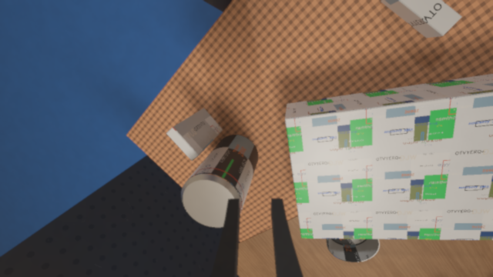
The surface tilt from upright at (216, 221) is 90°.
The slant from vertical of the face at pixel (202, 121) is 0°.
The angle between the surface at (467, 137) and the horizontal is 0°.
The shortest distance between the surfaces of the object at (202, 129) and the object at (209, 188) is 10 millimetres.
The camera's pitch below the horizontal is 66°.
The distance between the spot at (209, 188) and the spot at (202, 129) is 90 millimetres.
